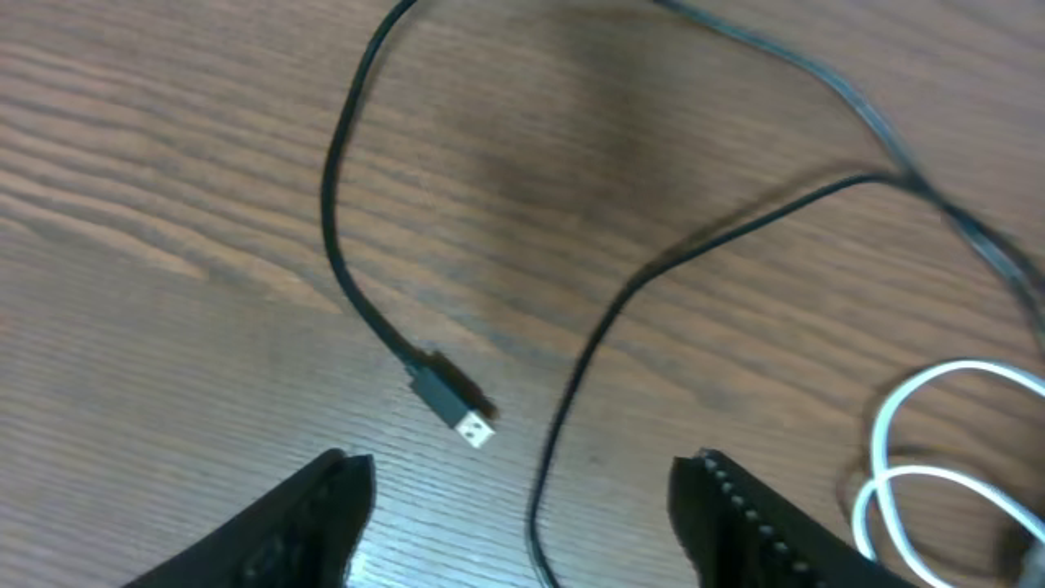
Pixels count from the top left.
the black USB plug at <451, 394> width, estimated: 20mm
the black USB plug at <451, 394> depth (from camera): 221mm
the black USB plug at <451, 394> estimated length: 45mm
